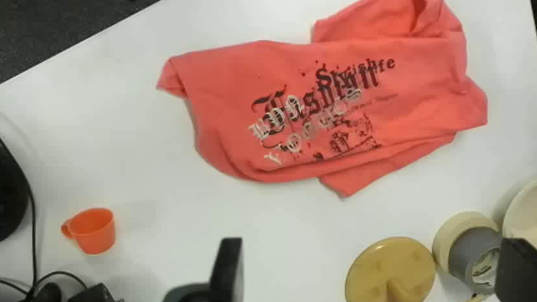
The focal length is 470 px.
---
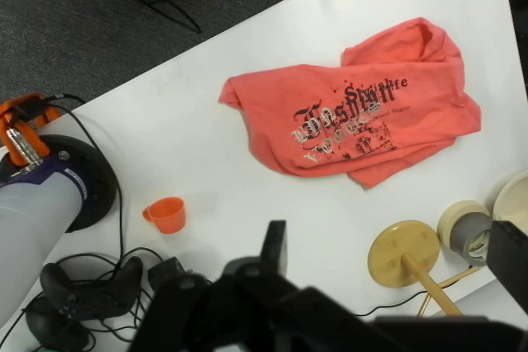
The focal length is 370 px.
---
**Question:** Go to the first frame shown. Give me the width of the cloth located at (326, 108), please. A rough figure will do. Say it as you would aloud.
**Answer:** Twenty-four centimetres

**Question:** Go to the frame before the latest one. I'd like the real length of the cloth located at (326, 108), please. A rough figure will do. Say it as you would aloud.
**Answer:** Forty centimetres

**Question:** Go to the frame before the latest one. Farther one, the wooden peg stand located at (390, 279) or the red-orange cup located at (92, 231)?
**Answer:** The wooden peg stand

